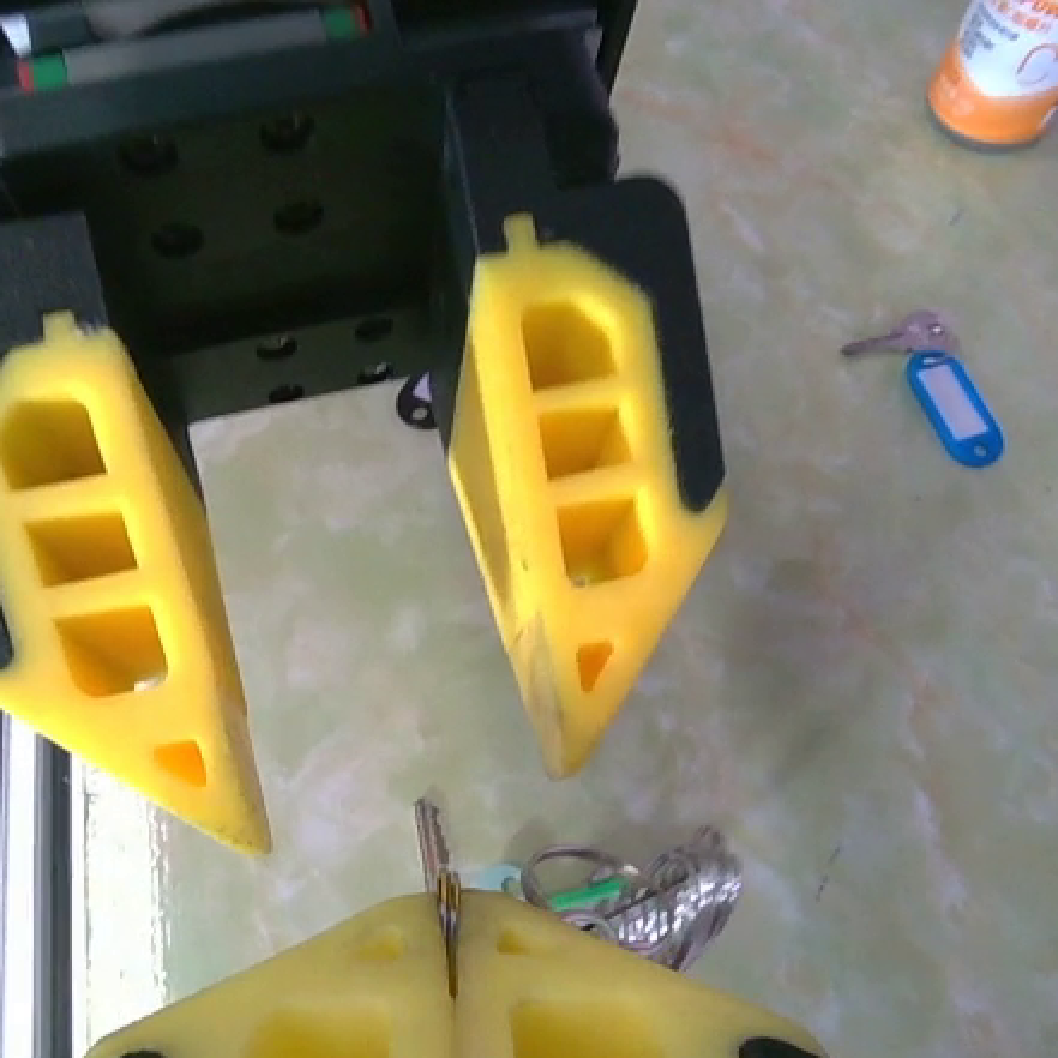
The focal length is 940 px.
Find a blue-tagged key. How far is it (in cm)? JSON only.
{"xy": [963, 421], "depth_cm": 33.4}
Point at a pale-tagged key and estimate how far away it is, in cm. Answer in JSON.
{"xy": [920, 334], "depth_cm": 35.1}
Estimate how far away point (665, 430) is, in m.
0.111
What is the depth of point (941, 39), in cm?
41.9
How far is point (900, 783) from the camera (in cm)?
28.8
